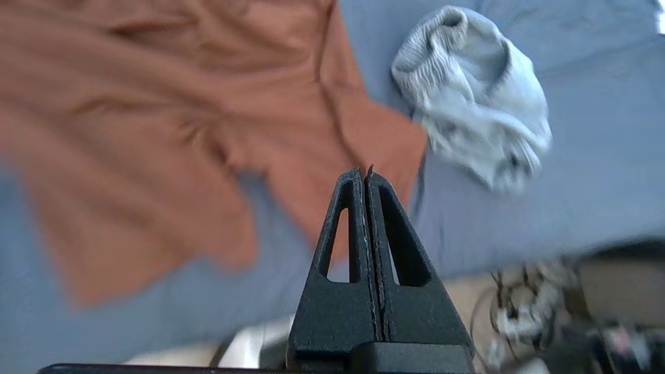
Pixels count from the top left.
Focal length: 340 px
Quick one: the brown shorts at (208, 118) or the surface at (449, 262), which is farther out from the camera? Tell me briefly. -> It would be the surface at (449, 262).
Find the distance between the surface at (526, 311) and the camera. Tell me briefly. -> Somewhere near 130.6 centimetres.
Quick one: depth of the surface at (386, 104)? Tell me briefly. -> It's about 58.0 centimetres away.
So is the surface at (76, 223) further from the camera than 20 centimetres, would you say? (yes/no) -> yes
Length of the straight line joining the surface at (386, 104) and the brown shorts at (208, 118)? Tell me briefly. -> Straight line: 29.9 centimetres.
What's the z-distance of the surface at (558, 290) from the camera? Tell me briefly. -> Roughly 138.5 centimetres from the viewpoint.
